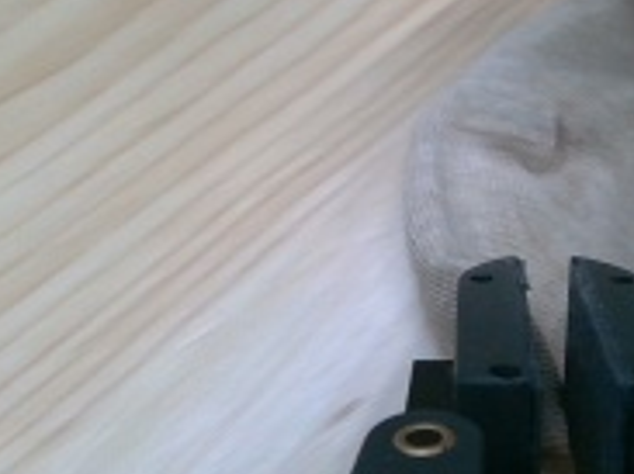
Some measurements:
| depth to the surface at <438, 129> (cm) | 12.8 |
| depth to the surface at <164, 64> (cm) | 16.3 |
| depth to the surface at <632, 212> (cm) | 10.7 |
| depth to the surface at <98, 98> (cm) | 16.1 |
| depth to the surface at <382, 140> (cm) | 14.1 |
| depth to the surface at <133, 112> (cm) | 15.7 |
